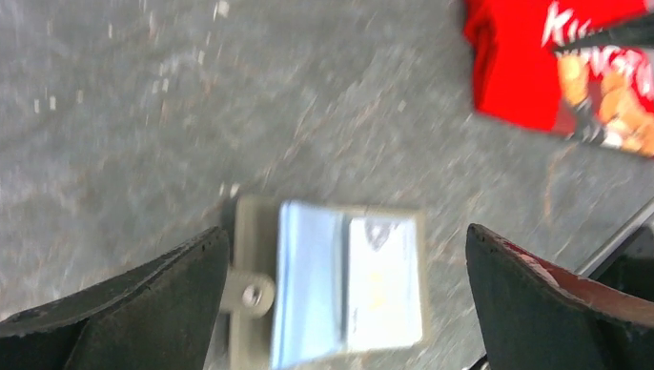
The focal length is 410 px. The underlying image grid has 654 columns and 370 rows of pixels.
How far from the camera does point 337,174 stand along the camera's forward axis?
0.311 meters

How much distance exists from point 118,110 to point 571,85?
1.554 ft

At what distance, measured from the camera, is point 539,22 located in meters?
0.452

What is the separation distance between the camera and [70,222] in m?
0.231

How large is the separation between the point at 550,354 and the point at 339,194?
0.231m

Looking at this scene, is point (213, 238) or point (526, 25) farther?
point (526, 25)

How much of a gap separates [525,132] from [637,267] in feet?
0.622

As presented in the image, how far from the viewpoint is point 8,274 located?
21.6 centimetres

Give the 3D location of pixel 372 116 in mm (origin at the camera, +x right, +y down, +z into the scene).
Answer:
(37, -55, 335)

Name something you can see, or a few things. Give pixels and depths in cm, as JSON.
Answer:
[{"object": "red cloth", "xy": [522, 60], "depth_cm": 41.6}, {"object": "table", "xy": [131, 97], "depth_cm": 25.5}, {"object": "open card holder", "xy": [249, 231], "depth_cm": 27.2}]

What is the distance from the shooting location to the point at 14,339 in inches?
2.25

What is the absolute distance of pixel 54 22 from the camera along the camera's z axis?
0.800 ft

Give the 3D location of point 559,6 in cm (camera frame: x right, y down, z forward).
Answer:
(27.6, -21.3, 47.1)

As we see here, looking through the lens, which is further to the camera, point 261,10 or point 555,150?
point 555,150

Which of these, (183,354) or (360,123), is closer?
(183,354)

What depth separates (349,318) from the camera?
0.283 metres

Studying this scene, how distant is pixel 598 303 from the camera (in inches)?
2.95

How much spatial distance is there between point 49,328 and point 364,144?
0.905 feet
